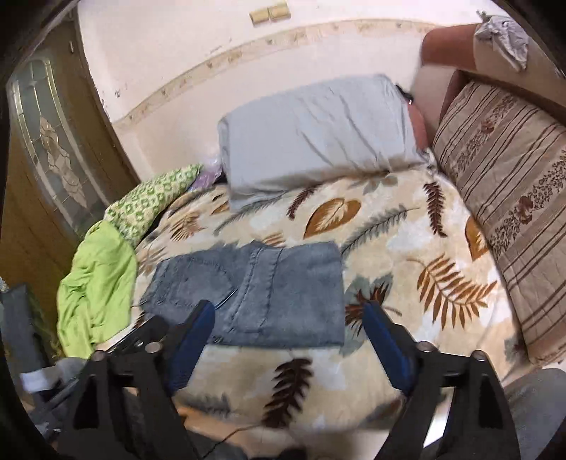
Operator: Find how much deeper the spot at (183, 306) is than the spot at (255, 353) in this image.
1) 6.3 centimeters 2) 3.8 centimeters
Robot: 1)
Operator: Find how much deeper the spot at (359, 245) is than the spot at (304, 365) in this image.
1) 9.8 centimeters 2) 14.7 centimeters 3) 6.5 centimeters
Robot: 2)
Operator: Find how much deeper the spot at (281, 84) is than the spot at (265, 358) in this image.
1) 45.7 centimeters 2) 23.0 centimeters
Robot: 1)
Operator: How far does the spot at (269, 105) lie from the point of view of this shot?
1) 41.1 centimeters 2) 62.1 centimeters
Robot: 2)
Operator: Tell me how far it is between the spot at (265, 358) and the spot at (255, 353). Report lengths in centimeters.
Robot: 1.9 centimeters
